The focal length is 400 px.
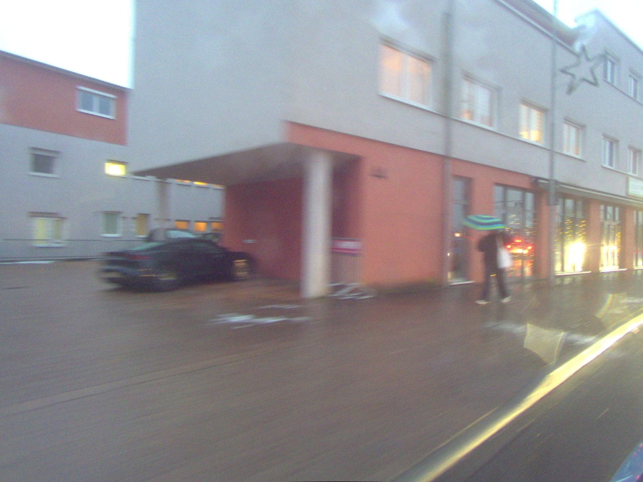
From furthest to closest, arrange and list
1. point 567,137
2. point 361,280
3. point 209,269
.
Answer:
point 567,137 > point 209,269 > point 361,280

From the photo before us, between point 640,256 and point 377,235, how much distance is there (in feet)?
58.1

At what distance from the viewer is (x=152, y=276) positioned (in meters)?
9.38

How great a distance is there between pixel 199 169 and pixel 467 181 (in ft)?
24.9

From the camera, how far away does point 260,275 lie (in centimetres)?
1295

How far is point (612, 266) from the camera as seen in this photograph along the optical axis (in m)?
17.1

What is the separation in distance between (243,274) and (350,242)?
14.6 ft

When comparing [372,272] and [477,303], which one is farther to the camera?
[372,272]

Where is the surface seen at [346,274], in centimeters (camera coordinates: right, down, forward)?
(54, 69, 855)

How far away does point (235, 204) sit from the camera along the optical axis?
1405 cm

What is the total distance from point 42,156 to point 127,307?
2422 centimetres

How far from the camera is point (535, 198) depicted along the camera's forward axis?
44.3 ft

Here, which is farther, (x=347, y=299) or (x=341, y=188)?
(x=341, y=188)

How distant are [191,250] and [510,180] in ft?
31.3

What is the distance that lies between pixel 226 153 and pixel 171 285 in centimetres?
330

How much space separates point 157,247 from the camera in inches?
380

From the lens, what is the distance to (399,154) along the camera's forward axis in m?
9.35

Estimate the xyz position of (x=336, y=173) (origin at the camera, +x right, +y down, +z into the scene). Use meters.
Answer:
(0.42, -1.80, 11.04)

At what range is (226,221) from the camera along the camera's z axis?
14.4 metres

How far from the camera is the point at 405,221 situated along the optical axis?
9.48 m

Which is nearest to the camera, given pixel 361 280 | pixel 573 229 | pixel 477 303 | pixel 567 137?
pixel 477 303

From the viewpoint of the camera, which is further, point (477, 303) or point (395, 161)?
point (395, 161)

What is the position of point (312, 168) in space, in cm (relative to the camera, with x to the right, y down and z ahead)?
(-20, -144, 830)
